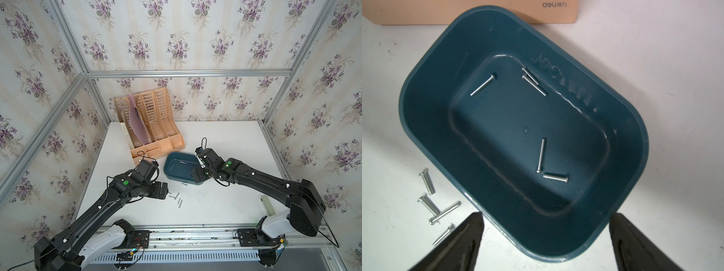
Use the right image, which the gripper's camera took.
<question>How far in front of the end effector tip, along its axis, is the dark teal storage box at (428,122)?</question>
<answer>Approx. 106 millimetres</answer>
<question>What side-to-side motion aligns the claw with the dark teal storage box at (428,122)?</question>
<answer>Left by 140 millimetres</answer>
